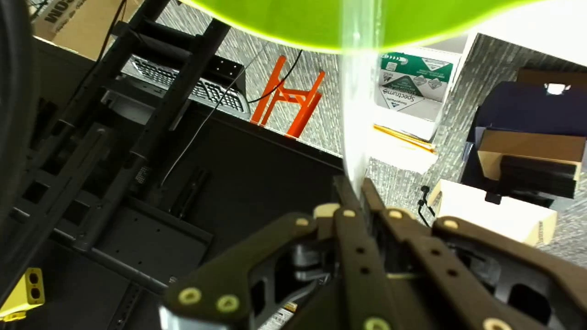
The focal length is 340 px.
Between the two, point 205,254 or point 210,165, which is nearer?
point 205,254

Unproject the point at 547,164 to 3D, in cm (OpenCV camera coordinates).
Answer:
(95.7, -0.1, 126.9)

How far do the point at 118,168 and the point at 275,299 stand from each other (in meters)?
1.04

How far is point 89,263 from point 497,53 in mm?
1716

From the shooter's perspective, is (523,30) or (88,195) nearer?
(523,30)

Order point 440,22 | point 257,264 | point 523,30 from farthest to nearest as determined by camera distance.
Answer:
point 523,30 > point 440,22 > point 257,264

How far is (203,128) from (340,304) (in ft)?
3.43

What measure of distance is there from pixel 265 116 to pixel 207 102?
112.8 centimetres

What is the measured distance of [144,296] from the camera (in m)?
0.88

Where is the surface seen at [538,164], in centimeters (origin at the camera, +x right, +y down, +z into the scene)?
(93.5, -0.3, 128.7)

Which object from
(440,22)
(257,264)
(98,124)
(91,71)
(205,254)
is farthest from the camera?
(91,71)

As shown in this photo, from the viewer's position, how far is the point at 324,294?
0.294 ft

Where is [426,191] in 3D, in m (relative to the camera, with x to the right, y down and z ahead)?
(1.276, 0.253, 3.237)

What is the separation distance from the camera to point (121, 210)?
0.95m

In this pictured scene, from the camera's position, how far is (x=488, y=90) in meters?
1.69

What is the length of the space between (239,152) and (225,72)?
29.0 cm

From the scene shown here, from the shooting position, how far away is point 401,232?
0.12 meters

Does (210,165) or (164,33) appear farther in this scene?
(164,33)

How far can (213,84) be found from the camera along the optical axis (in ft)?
3.62

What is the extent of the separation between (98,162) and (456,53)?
128.0 cm

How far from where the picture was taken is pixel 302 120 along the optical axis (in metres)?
2.25

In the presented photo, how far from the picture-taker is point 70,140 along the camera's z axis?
103.3 centimetres

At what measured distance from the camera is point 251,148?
1.04 meters
